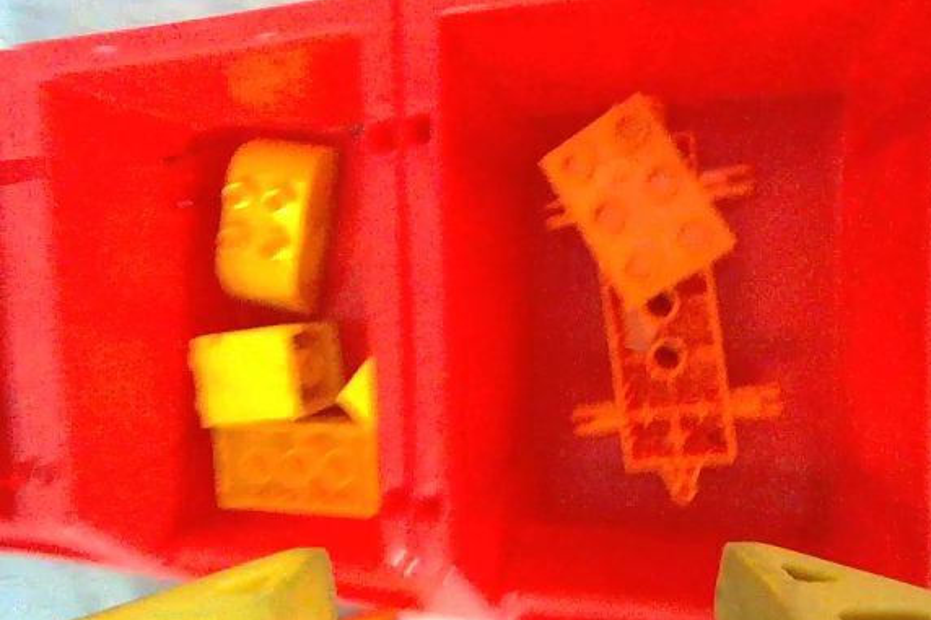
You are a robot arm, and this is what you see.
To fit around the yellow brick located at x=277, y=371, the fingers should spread 3 centimetres.
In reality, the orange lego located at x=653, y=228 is 3 centimetres wide.
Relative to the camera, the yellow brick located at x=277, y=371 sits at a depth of 21 centimetres.
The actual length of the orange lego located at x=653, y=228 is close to 5 centimetres.
